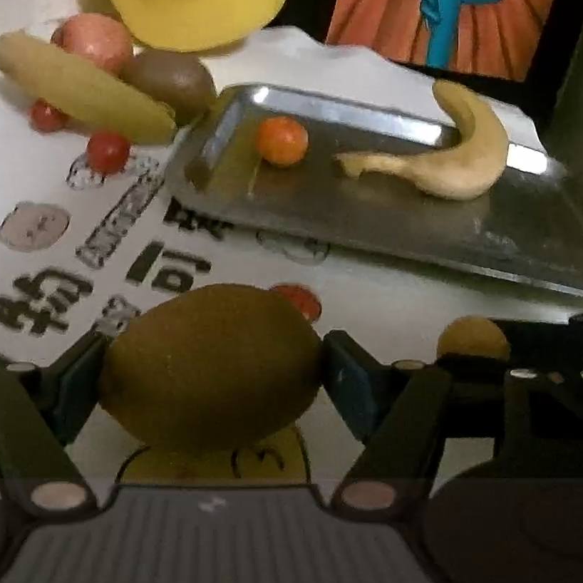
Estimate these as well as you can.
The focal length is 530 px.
From the camera's view, is the claim 'the small red fruit at x=108, y=152 is not right of the banana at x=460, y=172' mistaken?

No.

Exchanging the banana with the small red fruit at x=108, y=152, does the small red fruit at x=108, y=152 travel toward the image's left or right side?

Right.

The kiwi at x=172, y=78 lands on which side, right or left, if the image is flipped side-to-side?

Right.

